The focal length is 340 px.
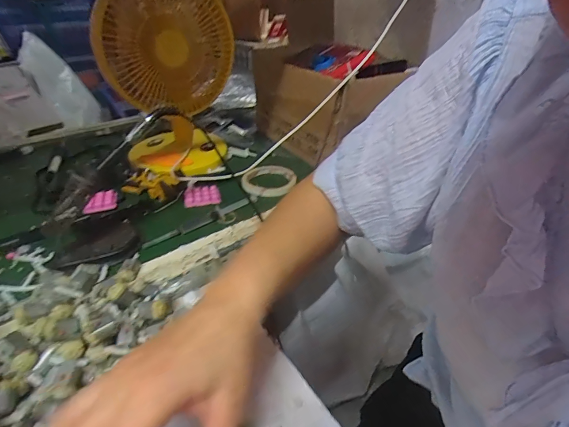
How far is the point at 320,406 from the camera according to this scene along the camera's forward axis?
31.5 cm

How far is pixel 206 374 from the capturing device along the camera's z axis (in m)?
0.198

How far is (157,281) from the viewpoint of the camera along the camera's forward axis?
0.417m

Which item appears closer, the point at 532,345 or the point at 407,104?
the point at 532,345

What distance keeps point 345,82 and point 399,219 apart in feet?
1.077

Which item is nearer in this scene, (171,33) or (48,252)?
(48,252)

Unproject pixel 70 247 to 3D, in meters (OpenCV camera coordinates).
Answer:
(-0.301, 0.047, 0.474)

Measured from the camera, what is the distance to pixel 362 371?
3.003 feet

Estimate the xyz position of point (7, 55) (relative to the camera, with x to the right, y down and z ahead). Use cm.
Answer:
(-123.9, -70.4, 150.8)

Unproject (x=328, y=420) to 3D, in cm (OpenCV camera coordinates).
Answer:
(4.0, 18.7, 30.6)

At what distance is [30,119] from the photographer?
93.9 cm

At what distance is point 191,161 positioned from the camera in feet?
2.100

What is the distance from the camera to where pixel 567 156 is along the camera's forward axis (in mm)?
178

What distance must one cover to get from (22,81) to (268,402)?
1.337 meters

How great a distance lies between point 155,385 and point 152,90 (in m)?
0.496

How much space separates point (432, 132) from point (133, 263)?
1.205 ft

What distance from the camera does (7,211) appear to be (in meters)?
0.541

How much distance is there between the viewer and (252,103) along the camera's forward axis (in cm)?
87.0

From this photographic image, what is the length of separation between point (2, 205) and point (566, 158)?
28.18 inches

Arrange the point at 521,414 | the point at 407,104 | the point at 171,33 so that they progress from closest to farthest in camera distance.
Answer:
the point at 521,414 → the point at 407,104 → the point at 171,33

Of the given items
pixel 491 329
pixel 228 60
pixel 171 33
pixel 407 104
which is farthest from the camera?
pixel 228 60

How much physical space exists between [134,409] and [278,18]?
70.32 inches

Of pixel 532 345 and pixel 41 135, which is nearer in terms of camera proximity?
pixel 532 345
